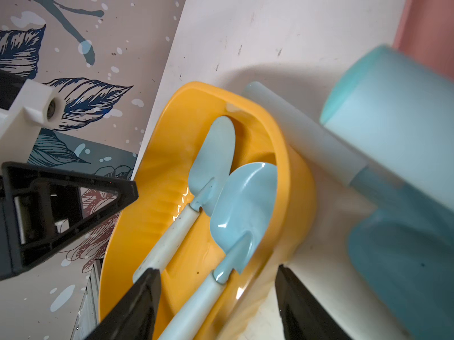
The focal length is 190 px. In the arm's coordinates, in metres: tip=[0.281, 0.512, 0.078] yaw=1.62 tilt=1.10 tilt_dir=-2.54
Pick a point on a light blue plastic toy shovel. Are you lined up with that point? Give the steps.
Light blue plastic toy shovel: at (244, 209)
Going straight down, the gripper lands at: (282, 270)
Error right in the picture ≈ -0.016 m
Error up in the picture ≈ 0.040 m
Picture right, in the arm's axes = (cos(yaw), sin(yaw)) = (cos(1.62), sin(1.62)) = (-0.049, 0.999)
Picture up, in the arm's axes = (-sin(yaw), cos(yaw)) = (-0.999, -0.049)
Move = error right × picture right + error up × picture up = -0.016 × (-0.049, 0.999) + 0.040 × (-0.999, -0.049) = (-0.039, -0.018) m
New position = tip + move = (0.281, 0.512) + (-0.039, -0.018) = (0.242, 0.494) m
Distance to move = √((-0.039)² + (-0.018)²) = 0.043 m
Lined up (within 0.02 m)? 0.043 ≥ 0.02, so no
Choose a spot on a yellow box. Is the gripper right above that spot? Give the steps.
Yellow box: at (200, 102)
Going straight down, the gripper lands at: (282, 270)
Error right in the picture ≈ -0.039 m
Error up in the picture ≈ 0.136 m
Picture right, in the arm's axes = (cos(yaw), sin(yaw)) = (cos(1.62), sin(1.62)) = (-0.049, 0.999)
Picture up, in the arm's axes = (-sin(yaw), cos(yaw)) = (-0.999, -0.049)
Move = error right × picture right + error up × picture up = -0.039 × (-0.049, 0.999) + 0.136 × (-0.999, -0.049) = (-0.134, -0.046) m
New position = tip + move = (0.281, 0.512) + (-0.134, -0.046) = (0.147, 0.466) m
Distance to move = √((-0.134)² + (-0.046)²) = 0.142 m
Lined up (within 0.02 m)? 0.142 ≥ 0.02, so no
